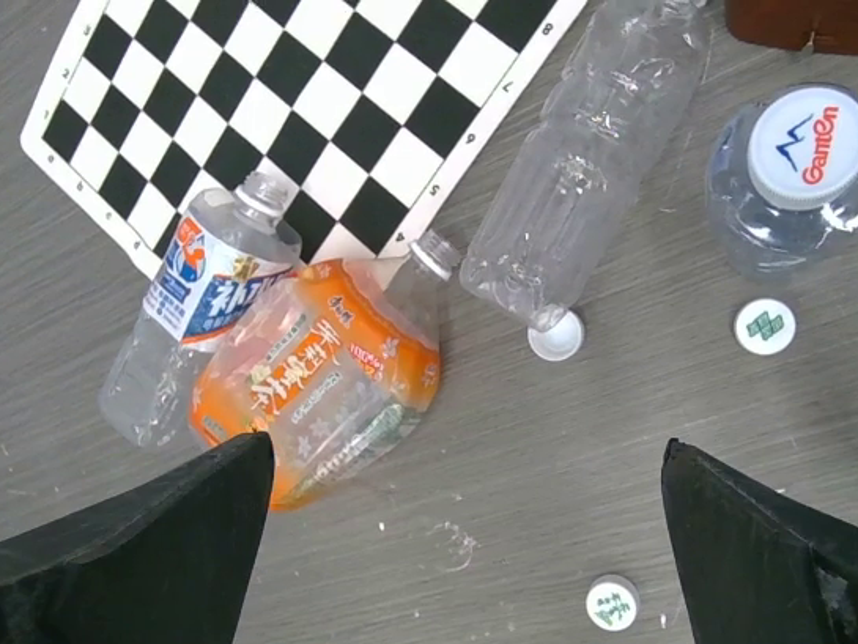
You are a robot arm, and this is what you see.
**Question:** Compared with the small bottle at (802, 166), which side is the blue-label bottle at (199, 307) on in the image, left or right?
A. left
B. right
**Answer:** A

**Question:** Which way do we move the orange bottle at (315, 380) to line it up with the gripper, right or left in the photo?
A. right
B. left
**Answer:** A

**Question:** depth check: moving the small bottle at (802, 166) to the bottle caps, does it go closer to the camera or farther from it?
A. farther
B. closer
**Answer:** A

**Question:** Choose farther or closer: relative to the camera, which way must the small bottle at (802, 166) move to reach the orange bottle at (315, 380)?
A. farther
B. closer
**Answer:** A

